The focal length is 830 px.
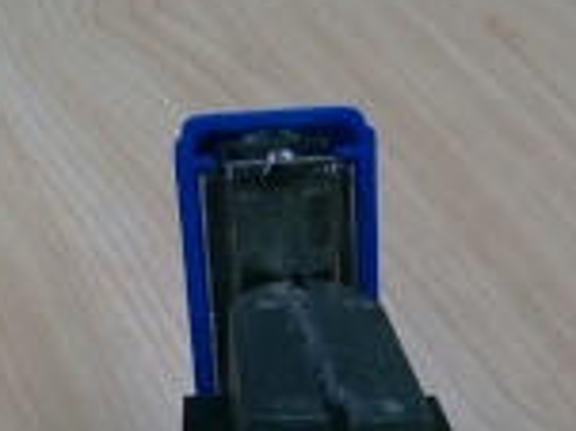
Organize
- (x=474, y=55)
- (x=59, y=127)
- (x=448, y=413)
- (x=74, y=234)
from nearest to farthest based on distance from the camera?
(x=448, y=413) < (x=74, y=234) < (x=59, y=127) < (x=474, y=55)

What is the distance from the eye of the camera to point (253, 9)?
0.336 meters

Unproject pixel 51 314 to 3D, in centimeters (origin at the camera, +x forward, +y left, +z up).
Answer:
(22.8, 6.7, -2.8)

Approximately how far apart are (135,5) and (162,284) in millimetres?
147

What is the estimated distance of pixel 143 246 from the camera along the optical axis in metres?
0.246

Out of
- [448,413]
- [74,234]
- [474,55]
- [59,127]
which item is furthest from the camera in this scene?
[474,55]

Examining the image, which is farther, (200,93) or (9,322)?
(200,93)

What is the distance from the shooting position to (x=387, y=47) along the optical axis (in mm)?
318

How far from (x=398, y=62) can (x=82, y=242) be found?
135mm

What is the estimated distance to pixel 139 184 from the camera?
26.5 centimetres

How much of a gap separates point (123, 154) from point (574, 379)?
0.155m

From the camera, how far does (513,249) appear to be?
24.7 centimetres

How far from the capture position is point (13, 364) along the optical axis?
8.51 inches

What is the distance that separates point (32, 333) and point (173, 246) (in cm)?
4.9

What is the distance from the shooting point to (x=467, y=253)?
246mm

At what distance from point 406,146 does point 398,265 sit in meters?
0.052

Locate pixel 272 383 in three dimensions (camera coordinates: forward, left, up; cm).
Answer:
(8.3, 0.2, -1.7)

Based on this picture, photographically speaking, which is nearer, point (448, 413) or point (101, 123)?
point (448, 413)

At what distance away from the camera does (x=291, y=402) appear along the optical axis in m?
0.080

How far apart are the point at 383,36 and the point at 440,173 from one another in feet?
0.253

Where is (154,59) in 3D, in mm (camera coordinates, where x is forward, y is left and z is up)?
(313, 50, 57)

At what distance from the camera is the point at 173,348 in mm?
220
